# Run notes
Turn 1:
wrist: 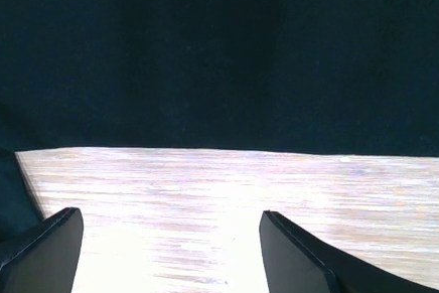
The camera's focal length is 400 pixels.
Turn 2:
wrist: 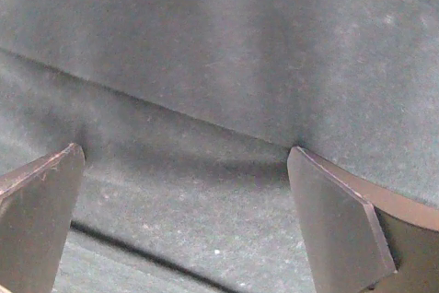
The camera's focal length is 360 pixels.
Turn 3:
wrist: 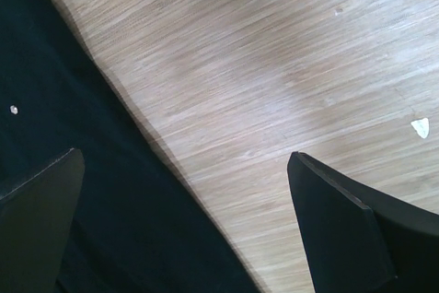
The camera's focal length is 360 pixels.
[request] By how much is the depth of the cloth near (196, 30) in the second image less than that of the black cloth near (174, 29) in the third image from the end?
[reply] 55mm
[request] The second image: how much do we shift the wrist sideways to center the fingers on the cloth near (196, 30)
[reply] 5mm right
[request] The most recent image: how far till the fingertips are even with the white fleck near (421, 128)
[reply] about 53mm
